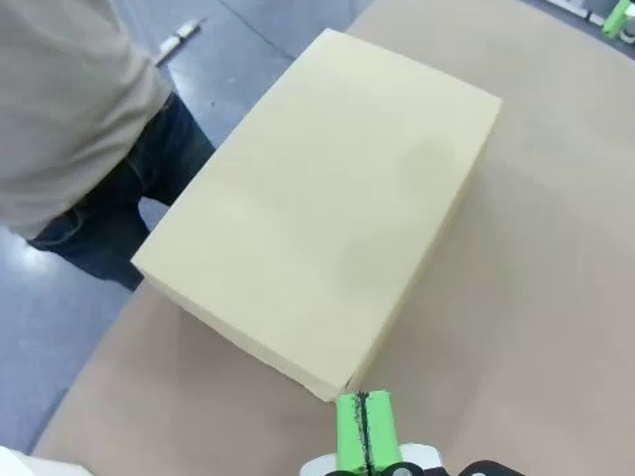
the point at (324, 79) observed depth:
485 mm
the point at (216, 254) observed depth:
404 mm
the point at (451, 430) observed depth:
446 mm
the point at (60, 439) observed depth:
456 mm
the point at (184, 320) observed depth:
508 mm
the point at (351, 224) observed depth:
412 mm
